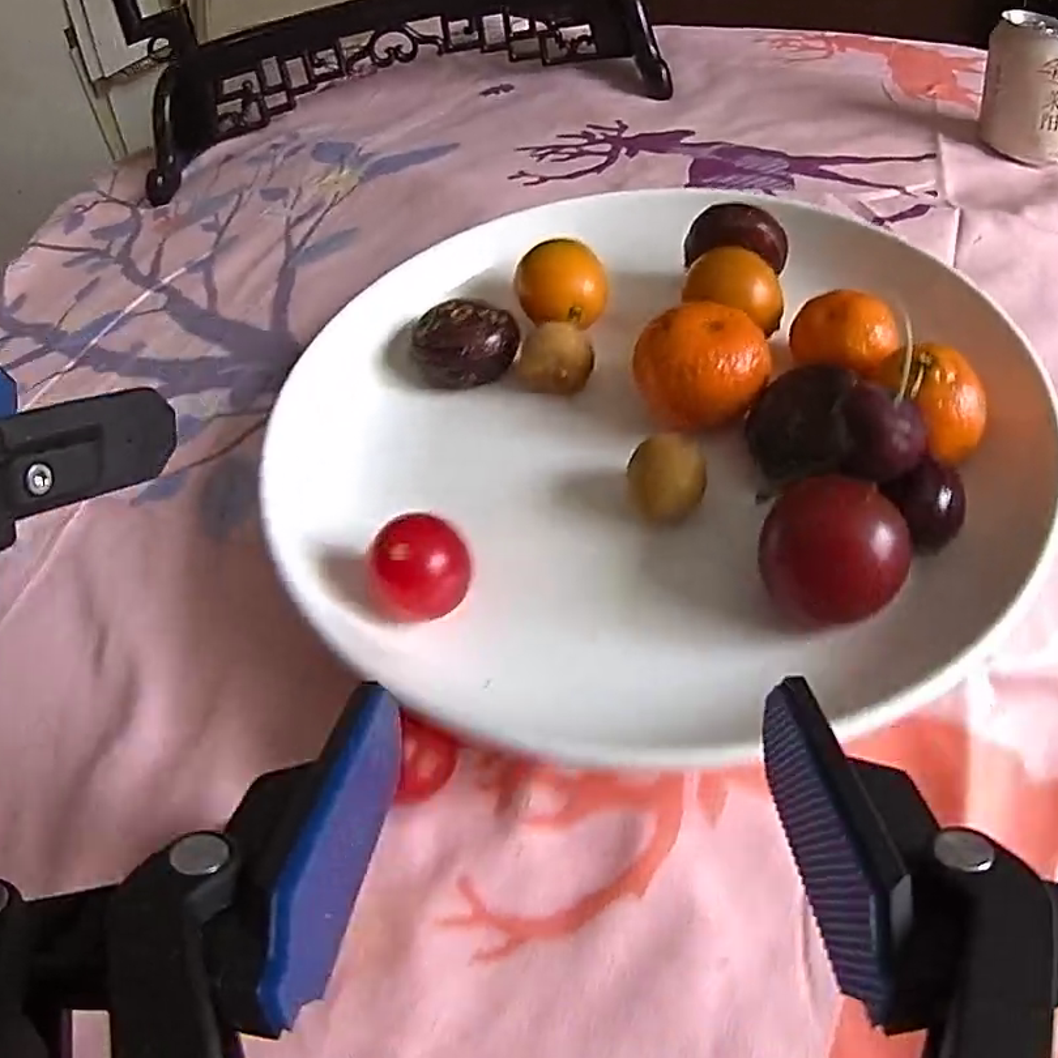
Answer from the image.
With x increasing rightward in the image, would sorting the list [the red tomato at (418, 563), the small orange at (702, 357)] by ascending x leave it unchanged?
Yes.

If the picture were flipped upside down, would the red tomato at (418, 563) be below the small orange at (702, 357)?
No.

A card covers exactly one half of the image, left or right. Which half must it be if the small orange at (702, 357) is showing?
Left.

